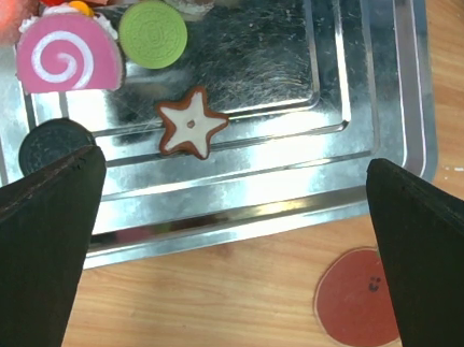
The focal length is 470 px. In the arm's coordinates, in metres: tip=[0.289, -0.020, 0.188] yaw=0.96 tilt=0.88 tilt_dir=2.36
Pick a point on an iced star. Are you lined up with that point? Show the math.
Iced star: pixel (195, 123)
Spot straight below the gripper: (187, 129)
Offset right in the picture: about 0.005 m
Offset up in the picture: about 0.005 m
Picture right, in the arm's axes = (cos(yaw), sin(yaw)) = (cos(0.96), sin(0.96)) = (0.574, 0.819)
Picture up, in the arm's axes = (-sin(yaw), cos(yaw)) = (-0.819, 0.574)
Move = offset right * picture right + offset up * picture up = 0.005 * (0.574, 0.819) + 0.005 * (-0.819, 0.574) = (-0.001, 0.007) m
New position = tip + move = (0.289, -0.020) + (-0.001, 0.007) = (0.288, -0.013) m
Distance to move = sqrt((-0.001)^2 + 0.007^2) = 0.007 m
Lined up (within 0.02 m)? 0.007 < 0.02, so yes
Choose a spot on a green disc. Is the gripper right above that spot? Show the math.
Green disc: pixel (153, 28)
Spot straight below the gripper: (187, 129)
Offset right in the picture: about -0.023 m
Offset up in the picture: about 0.067 m
Picture right, in the arm's axes = (cos(yaw), sin(yaw)) = (cos(0.96), sin(0.96)) = (0.574, 0.819)
Picture up, in the arm's axes = (-sin(yaw), cos(yaw)) = (-0.819, 0.574)
Move = offset right * picture right + offset up * picture up = -0.023 * (0.574, 0.819) + 0.067 * (-0.819, 0.574) = (-0.068, 0.020) m
New position = tip + move = (0.289, -0.020) + (-0.068, 0.020) = (0.221, 0.000) m
Distance to move = sqrt((-0.068)^2 + 0.020^2) = 0.071 m
Lined up (within 0.02 m)? 0.071 >= 0.02, so no
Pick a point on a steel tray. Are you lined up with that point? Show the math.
Steel tray: pixel (306, 55)
Spot straight below the gripper: (187, 129)
Offset right in the picture: about 0.085 m
Offset up in the picture: about 0.055 m
Picture right, in the arm's axes = (cos(yaw), sin(yaw)) = (cos(0.96), sin(0.96)) = (0.574, 0.819)
Picture up, in the arm's axes = (-sin(yaw), cos(yaw)) = (-0.819, 0.574)
Move = offset right * picture right + offset up * picture up = 0.085 * (0.574, 0.819) + 0.055 * (-0.819, 0.574) = (0.004, 0.101) m
New position = tip + move = (0.289, -0.020) + (0.004, 0.101) = (0.293, 0.081) m
Distance to move = sqrt(0.004^2 + 0.101^2) = 0.101 m
Lined up (within 0.02 m)? 0.101 >= 0.02, so no
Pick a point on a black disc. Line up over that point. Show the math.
Black disc: pixel (58, 138)
Spot straight below the gripper: (187, 129)
Offset right in the picture: about -0.081 m
Offset up in the picture: about -0.006 m
Picture right, in the arm's axes = (cos(yaw), sin(yaw)) = (cos(0.96), sin(0.96)) = (0.574, 0.819)
Picture up, in the arm's axes = (-sin(yaw), cos(yaw)) = (-0.819, 0.574)
Move = offset right * picture right + offset up * picture up = -0.081 * (0.574, 0.819) + (-0.006) * (-0.819, 0.574) = (-0.042, -0.070) m
New position = tip + move = (0.289, -0.020) + (-0.042, -0.070) = (0.247, -0.090) m
Distance to move = sqrt((-0.042)^2 + (-0.070)^2) = 0.082 m
Already lined up (within 0.02 m)? 0.082 >= 0.02, so no
